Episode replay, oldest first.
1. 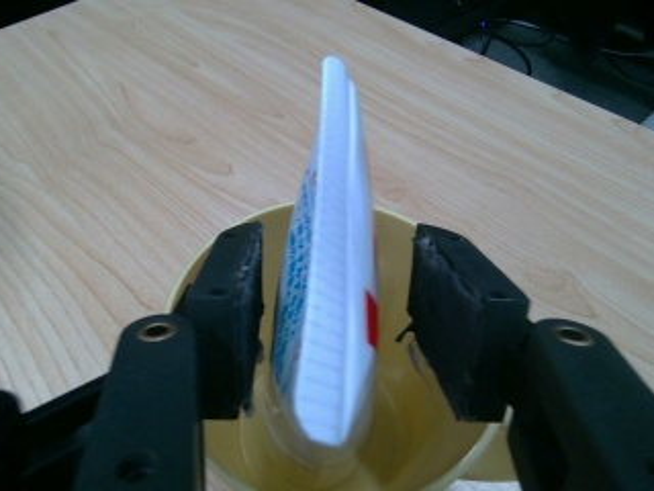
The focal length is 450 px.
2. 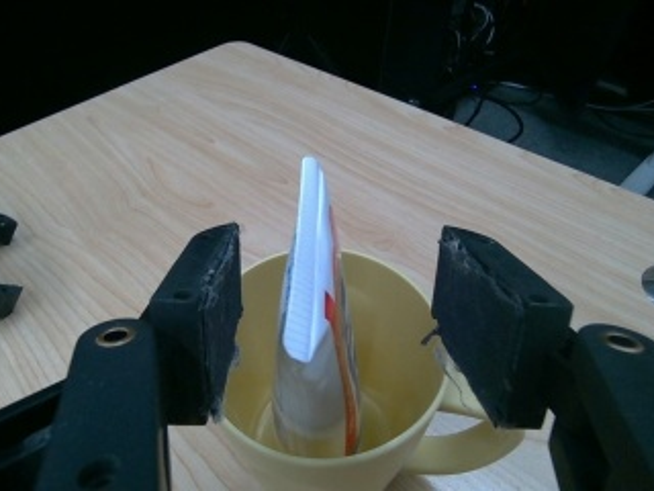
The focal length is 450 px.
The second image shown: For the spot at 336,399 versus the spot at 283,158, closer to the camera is the spot at 336,399.
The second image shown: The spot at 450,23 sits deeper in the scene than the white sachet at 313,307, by 136.7 cm.
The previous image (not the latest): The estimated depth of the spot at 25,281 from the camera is 23.1 cm.
